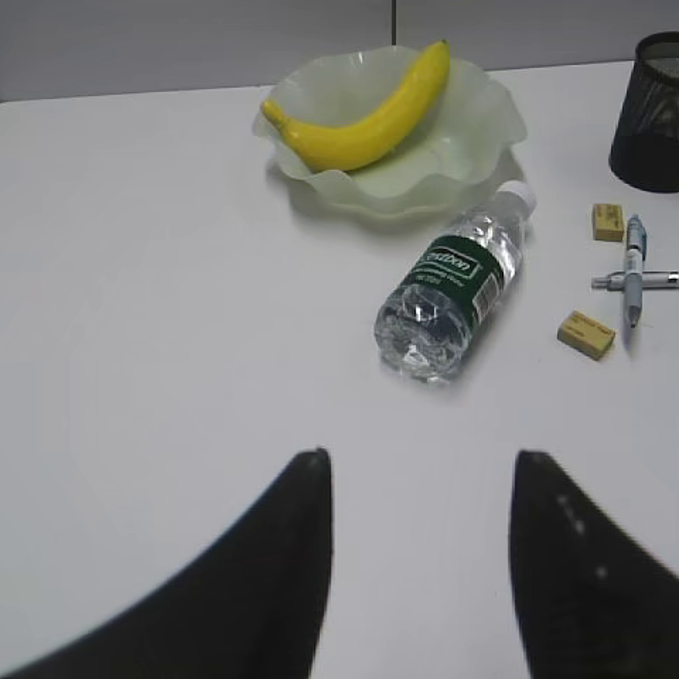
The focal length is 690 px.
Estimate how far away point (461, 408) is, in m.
0.430
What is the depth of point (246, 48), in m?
0.674
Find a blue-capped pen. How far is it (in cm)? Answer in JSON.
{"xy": [635, 246], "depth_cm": 51.0}
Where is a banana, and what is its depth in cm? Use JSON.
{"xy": [350, 147], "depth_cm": 57.4}
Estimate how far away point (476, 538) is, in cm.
37.2
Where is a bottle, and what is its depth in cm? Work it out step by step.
Pixel: (427, 321)
Opposite edges: (423, 254), (497, 299)
Size in the image = sqrt((497 - 423)^2 + (299 - 254)^2) = 87 px
Real size: about 5.6 cm
Depth = focal length * real size / size in the image = 690 * 5.6 / 87 = 44.4 cm
